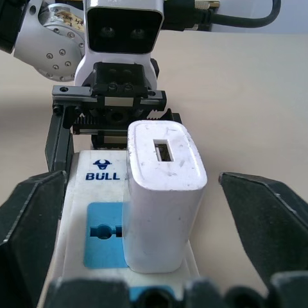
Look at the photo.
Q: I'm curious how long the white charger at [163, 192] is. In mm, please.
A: 62 mm.
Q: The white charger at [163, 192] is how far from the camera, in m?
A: 0.081 m.
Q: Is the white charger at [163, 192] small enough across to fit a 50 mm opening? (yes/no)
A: Yes.
